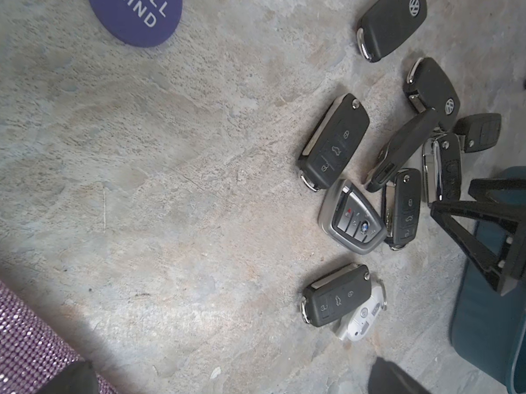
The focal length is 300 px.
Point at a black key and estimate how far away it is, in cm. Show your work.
Pixel: (388, 24)
Edges: (377, 1), (408, 37)
Size in pixels = √((408 - 377)² + (37 - 1)²) = 48 px
Actual size ≈ 3.5 cm
Distance = focal length · actual size / size in pixels = 300 · 3.5 / 48 = 21.9 cm
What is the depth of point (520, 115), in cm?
34.5
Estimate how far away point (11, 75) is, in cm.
13.4
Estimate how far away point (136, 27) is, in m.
0.151
